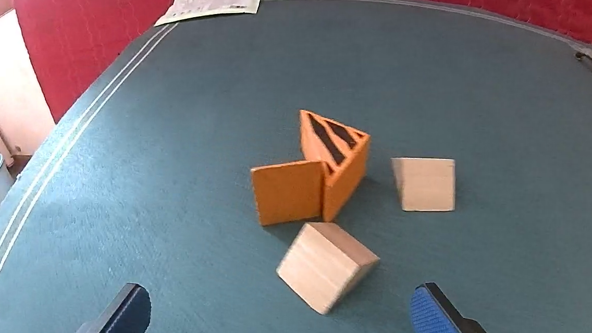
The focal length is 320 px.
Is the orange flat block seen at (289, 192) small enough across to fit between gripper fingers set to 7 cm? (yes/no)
Yes.
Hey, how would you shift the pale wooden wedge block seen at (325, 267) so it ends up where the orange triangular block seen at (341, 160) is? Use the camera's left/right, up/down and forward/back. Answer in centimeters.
0.9 cm right, 4.5 cm up and 1.7 cm forward.
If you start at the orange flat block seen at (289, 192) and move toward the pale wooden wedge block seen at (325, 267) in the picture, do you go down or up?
Down.
